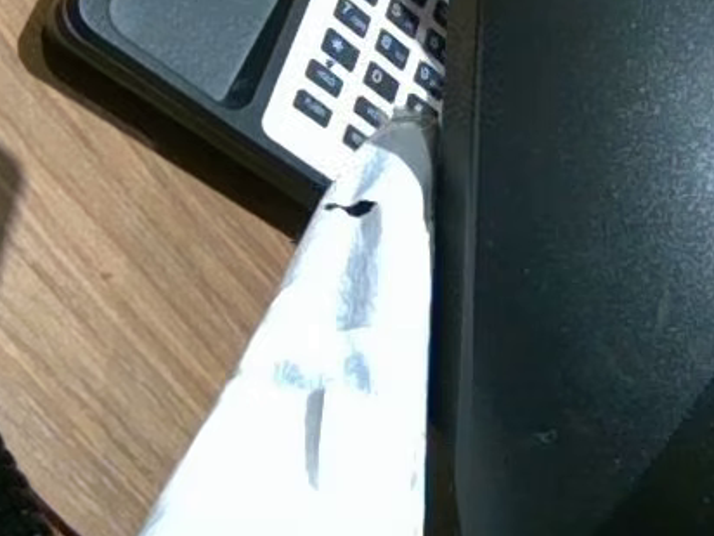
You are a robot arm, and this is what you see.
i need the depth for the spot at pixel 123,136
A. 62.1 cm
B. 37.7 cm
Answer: B.
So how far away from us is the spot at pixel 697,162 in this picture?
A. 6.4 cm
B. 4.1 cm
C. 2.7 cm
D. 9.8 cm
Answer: D.
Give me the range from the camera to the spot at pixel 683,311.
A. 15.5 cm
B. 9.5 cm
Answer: B.
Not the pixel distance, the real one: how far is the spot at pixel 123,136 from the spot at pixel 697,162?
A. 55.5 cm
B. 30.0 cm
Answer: B.
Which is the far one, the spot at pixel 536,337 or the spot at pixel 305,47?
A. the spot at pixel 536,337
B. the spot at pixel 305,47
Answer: B.
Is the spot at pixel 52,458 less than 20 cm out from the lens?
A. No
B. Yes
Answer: A.
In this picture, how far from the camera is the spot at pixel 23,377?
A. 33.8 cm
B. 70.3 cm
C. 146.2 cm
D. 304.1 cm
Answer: A.
